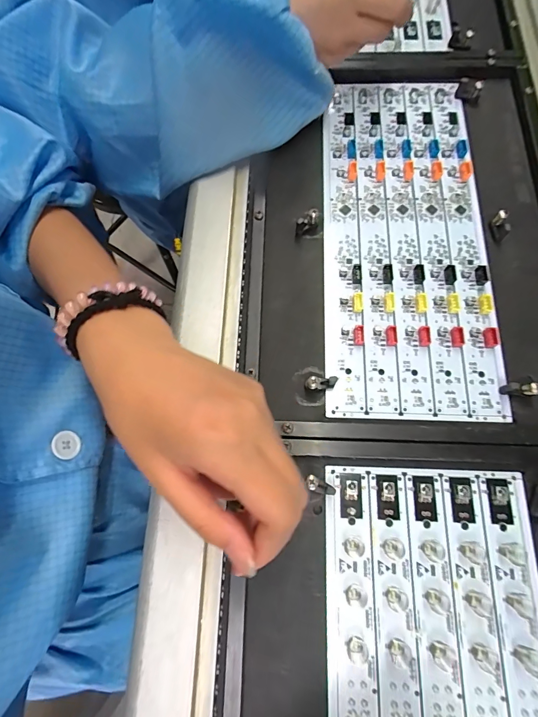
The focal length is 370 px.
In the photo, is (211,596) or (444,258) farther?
(444,258)

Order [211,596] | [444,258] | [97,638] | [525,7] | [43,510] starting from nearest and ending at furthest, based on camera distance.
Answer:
[211,596]
[43,510]
[444,258]
[97,638]
[525,7]

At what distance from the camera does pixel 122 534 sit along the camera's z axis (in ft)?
1.09

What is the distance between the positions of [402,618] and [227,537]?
120 millimetres

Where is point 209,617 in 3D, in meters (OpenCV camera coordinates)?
(-0.033, 0.145, 0.207)

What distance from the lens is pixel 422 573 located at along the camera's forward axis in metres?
0.21

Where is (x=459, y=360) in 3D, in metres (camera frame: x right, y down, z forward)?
(0.130, 0.001, 0.252)

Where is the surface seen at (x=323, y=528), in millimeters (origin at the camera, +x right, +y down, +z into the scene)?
(33, 102, 222)

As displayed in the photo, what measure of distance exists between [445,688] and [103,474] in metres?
0.28

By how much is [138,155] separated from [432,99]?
0.26m

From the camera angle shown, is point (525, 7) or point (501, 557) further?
point (525, 7)

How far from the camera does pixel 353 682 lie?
19.8cm

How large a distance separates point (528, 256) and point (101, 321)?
1.005 feet

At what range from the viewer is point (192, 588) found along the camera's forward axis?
0.684 ft

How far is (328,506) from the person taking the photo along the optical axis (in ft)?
0.74

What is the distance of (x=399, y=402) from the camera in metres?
0.24

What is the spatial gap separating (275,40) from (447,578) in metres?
0.36

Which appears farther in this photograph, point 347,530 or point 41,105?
point 41,105

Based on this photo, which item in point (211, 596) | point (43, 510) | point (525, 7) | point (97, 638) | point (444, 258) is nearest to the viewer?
point (211, 596)

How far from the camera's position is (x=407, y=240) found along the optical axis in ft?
0.92

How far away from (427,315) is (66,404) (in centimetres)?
26.9

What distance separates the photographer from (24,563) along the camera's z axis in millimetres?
217

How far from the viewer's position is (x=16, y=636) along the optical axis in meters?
0.20
